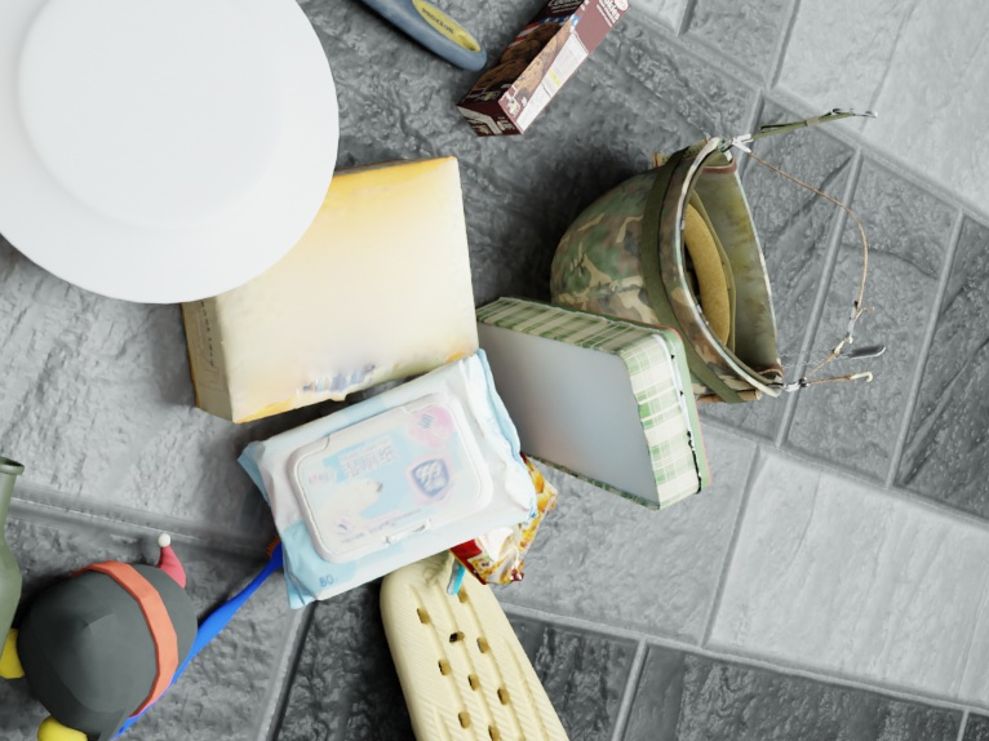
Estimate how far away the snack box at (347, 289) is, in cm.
79.0
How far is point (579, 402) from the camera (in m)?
0.798
